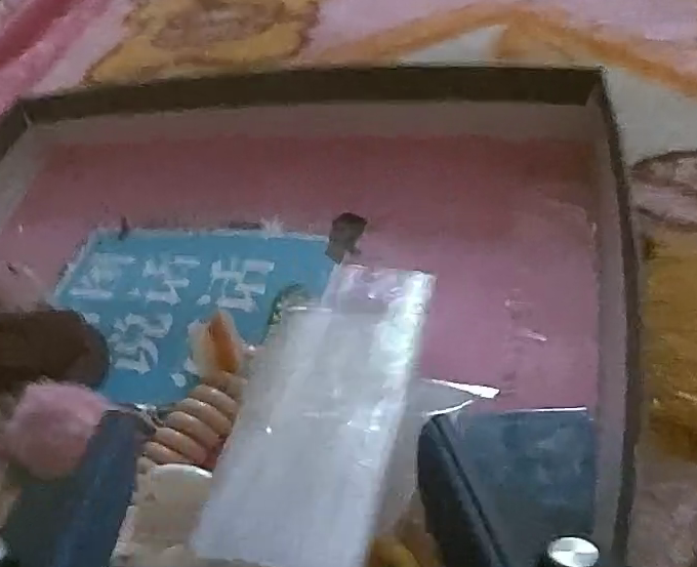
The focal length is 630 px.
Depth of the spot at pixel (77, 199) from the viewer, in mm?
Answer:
About 291mm.
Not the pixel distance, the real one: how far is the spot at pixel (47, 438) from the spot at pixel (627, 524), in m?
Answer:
About 0.157m.
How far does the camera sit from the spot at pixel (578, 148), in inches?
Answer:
About 9.4in.
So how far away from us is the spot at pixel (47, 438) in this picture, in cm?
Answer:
About 16.6cm.
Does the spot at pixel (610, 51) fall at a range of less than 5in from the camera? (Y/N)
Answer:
N.
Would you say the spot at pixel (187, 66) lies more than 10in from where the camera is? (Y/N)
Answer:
Y.
